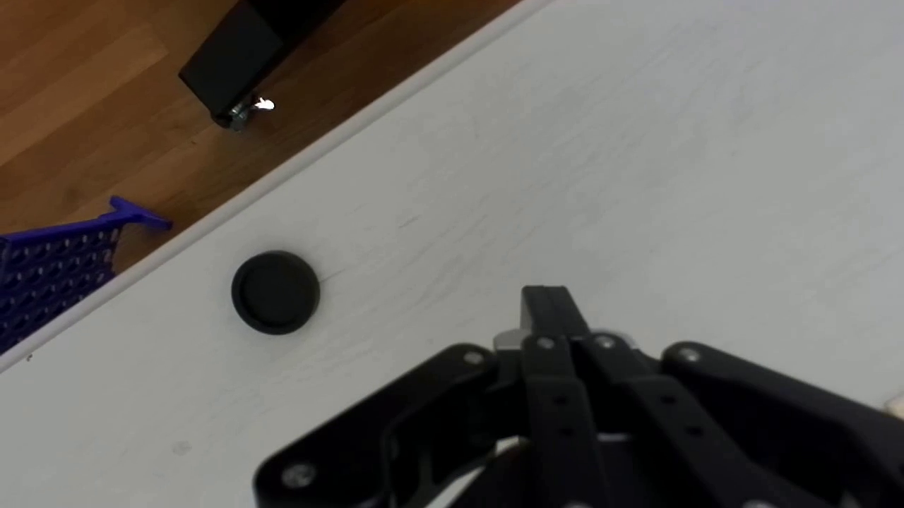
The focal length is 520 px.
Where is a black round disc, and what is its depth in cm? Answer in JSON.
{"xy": [274, 283], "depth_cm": 19.0}
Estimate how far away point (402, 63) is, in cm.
81.3
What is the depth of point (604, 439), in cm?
9.3
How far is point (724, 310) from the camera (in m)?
0.19
